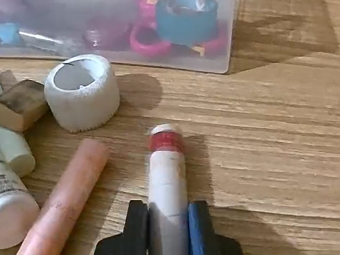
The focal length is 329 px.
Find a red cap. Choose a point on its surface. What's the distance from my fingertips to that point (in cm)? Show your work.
Where the fingertips would meet: pixel (166, 222), depth: about 12.9 cm
Red cap: pixel (167, 141), depth: about 14.2 cm
Forward = object depth - fingertip depth = 14.2 - 12.9 = 1.3 cm
Right of the fingertips: about 0.0 cm
Down from the fingertips: about -3.2 cm
Straight-line distance = sqrt(forward^2 + right^2 + down^2) = sqrt(1.3^2 + 0.0^2 + (-3.2)^2) = 3.5 cm
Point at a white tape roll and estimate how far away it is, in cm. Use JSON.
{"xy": [81, 93], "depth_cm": 15.4}
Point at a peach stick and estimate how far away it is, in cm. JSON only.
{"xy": [59, 214], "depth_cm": 12.3}
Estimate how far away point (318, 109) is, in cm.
16.5
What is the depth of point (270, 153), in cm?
14.9
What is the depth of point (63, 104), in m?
0.156
